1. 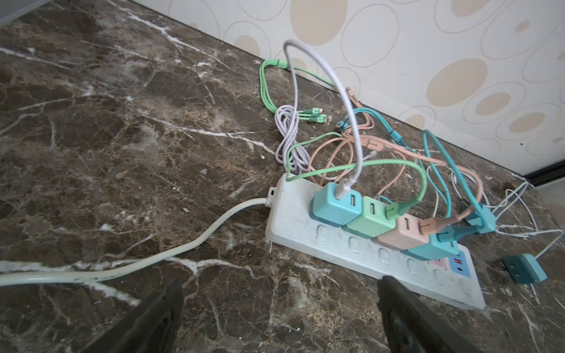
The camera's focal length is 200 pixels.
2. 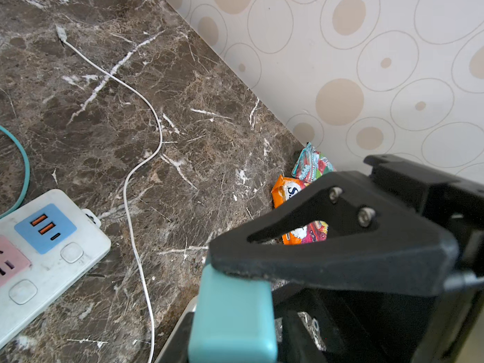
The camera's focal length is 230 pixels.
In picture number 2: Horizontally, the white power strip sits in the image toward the left.
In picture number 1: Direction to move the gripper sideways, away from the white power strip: left.
